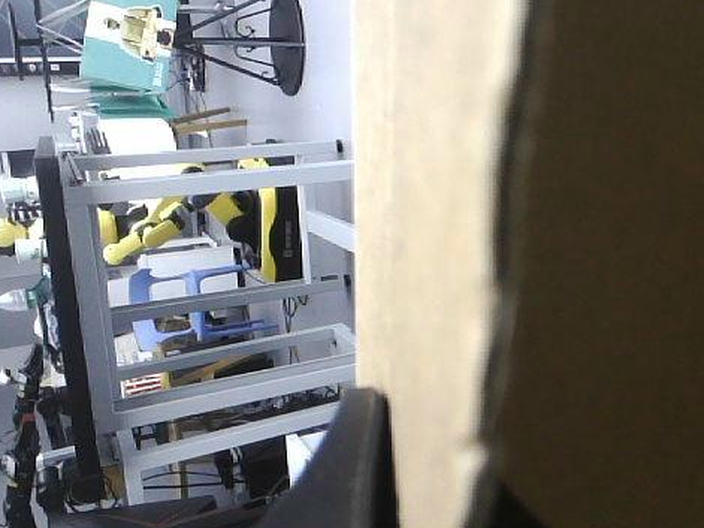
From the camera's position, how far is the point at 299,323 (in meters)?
3.850

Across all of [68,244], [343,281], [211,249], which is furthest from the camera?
[211,249]

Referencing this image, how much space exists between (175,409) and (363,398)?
213.1 centimetres

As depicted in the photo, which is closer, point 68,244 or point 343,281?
point 68,244

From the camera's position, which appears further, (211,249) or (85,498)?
(211,249)

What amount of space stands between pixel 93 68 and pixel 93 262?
2.615 m

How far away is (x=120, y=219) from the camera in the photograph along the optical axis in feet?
14.994

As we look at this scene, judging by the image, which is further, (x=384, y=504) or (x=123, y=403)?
(x=123, y=403)

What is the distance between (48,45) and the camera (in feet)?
15.157

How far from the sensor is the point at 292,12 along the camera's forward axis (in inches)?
147.85

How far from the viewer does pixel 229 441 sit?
2.213 metres

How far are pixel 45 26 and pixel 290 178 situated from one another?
120.45 inches

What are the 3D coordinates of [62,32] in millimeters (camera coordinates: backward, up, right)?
(-4541, 1396, -1735)

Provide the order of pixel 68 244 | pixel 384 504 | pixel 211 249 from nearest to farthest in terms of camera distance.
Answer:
pixel 384 504 < pixel 68 244 < pixel 211 249

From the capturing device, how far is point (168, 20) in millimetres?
4454

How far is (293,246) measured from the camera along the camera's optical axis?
371.9cm

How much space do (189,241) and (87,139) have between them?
0.930 m

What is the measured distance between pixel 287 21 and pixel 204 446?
2.415 meters

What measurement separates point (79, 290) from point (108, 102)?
272.4 cm

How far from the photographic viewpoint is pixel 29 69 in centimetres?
482.8

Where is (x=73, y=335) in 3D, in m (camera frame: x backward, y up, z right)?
(-1.992, -0.187, -0.725)

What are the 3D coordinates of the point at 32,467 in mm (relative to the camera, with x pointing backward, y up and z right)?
(-2145, -566, -888)

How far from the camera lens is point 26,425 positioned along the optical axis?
218.0 cm
